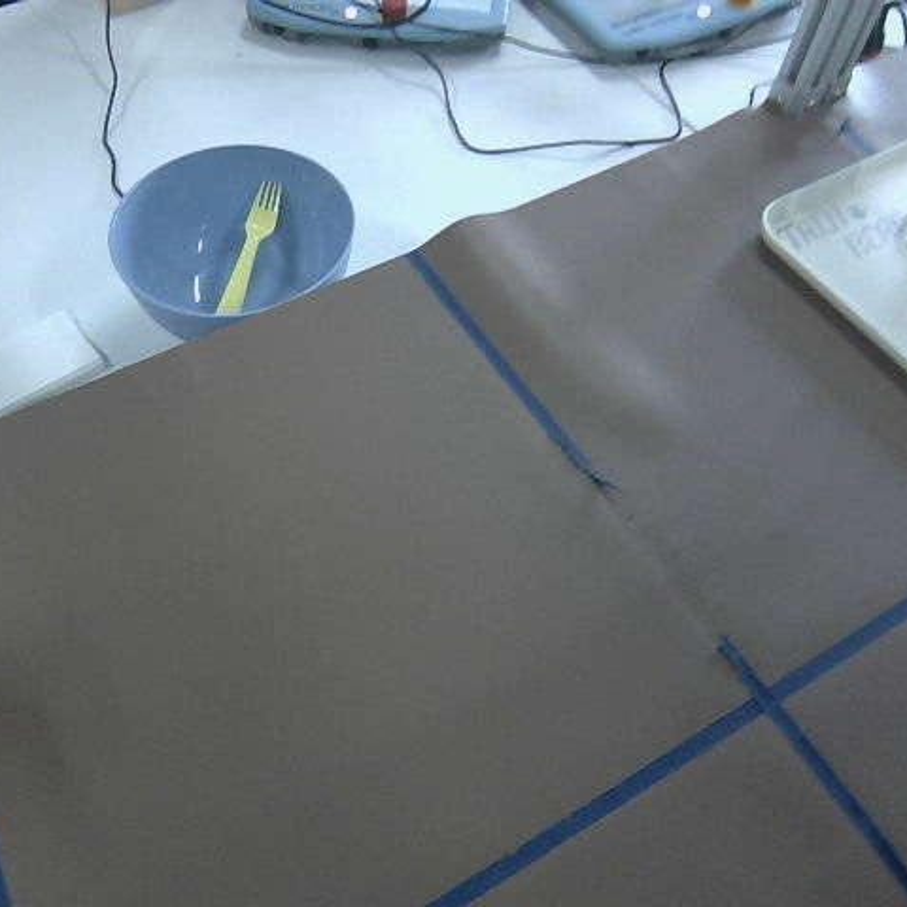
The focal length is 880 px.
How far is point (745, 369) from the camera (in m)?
0.637
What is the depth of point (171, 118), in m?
0.968
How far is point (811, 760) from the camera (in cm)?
47.5
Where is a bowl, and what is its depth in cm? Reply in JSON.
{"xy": [180, 222], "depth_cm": 75.6}
